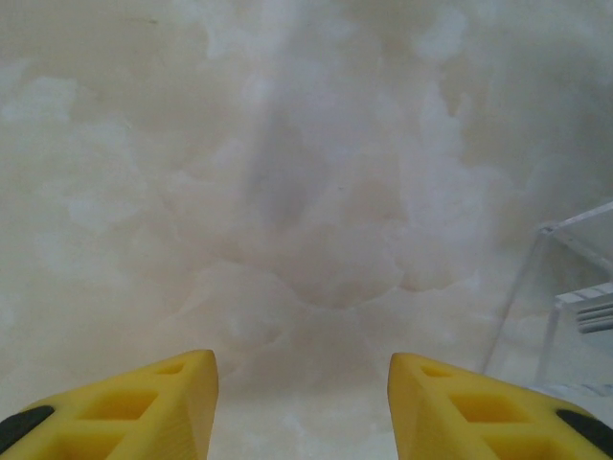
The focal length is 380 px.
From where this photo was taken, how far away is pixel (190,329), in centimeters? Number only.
11.1
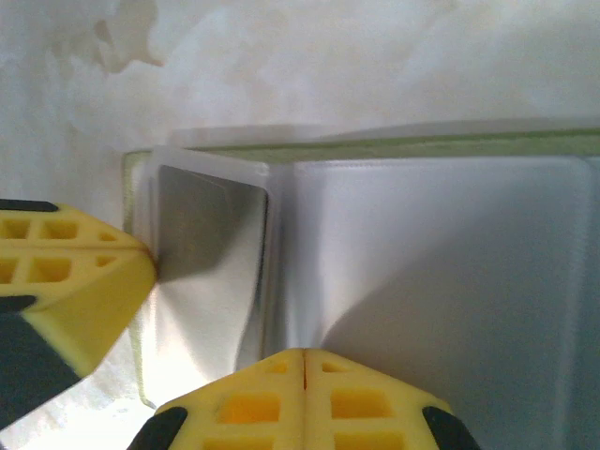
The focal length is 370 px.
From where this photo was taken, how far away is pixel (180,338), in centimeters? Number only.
13.5
